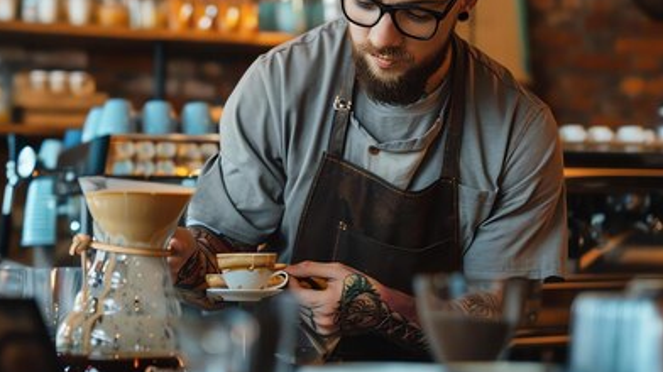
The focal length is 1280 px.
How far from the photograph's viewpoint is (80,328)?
152 cm

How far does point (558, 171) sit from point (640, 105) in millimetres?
3653

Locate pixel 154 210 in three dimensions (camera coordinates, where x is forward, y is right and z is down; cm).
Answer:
(148, -20, 3)

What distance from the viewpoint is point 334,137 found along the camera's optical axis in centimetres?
250

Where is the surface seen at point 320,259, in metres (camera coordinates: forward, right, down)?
(2.48, -0.02, 0.14)

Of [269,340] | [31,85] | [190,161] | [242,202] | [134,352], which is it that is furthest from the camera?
[31,85]

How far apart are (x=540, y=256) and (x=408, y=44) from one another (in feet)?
1.60

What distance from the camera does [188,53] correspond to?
544 cm

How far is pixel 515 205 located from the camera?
2.47 m

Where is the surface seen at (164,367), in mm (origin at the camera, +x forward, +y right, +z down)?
(1540, -199, 217)

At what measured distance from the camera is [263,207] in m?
2.47

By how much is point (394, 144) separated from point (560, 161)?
346 mm

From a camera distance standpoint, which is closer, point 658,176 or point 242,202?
point 242,202

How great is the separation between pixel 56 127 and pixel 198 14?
2.44 feet

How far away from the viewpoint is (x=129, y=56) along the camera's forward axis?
5.43 m

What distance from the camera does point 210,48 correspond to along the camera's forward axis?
5328 mm

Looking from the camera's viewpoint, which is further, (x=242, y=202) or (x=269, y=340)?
(x=242, y=202)

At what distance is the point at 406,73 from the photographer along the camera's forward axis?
237 centimetres

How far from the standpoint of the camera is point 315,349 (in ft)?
6.81

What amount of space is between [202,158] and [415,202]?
1.53 meters

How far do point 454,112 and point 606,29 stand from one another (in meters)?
3.70

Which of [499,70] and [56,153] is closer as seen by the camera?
[499,70]

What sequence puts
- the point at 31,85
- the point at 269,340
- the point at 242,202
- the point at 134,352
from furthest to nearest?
1. the point at 31,85
2. the point at 242,202
3. the point at 134,352
4. the point at 269,340
